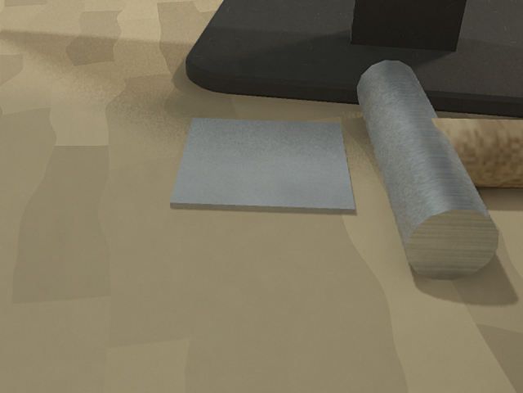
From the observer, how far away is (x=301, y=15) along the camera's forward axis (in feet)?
1.172

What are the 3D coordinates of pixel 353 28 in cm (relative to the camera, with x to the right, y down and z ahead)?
(4.8, -8.8, 31.4)

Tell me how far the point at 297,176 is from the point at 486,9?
228 mm

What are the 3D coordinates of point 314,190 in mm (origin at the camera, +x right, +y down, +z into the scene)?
(19, -2, 217)

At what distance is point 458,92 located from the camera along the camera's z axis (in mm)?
272

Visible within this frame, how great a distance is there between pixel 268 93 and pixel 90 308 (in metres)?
0.148

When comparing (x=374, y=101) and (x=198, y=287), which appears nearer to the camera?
(x=198, y=287)

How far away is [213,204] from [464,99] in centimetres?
13.4

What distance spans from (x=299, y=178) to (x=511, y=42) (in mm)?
179

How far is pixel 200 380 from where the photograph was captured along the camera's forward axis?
149mm

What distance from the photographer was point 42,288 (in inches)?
6.88

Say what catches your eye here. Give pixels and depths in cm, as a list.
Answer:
- tile (264,167): 22.9 cm

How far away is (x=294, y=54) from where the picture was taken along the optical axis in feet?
1.002

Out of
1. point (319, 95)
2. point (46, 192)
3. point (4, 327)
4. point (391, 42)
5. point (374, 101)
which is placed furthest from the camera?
point (391, 42)

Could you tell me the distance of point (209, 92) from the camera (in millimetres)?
288

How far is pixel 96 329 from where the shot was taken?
162 mm

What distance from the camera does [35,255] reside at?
0.187 meters

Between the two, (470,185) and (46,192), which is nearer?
(470,185)
